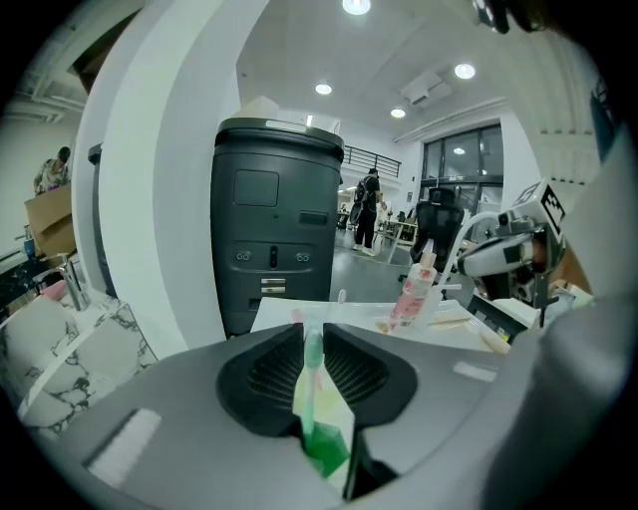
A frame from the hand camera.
The camera depth at the dark grey machine at <274, 229> is 542mm.
The depth of the spot at pixel <295, 254> is 595mm.
Looking through the camera, the spot at pixel <245, 155> is about 442mm away.
Seen from the camera, of the spot at pixel <383, 306> and the spot at pixel <398, 167> the further one is the spot at pixel <398, 167>.
